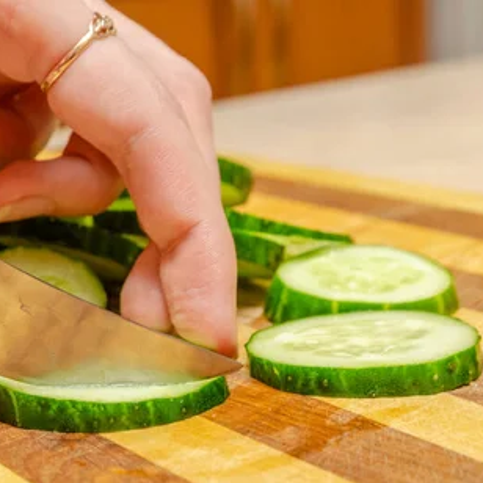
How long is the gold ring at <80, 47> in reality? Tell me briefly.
1.9cm.
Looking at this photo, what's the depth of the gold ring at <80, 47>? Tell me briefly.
Somewhere near 37.5cm.
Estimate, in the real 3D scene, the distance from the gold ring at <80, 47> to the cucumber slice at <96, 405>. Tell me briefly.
About 7.1cm apart.
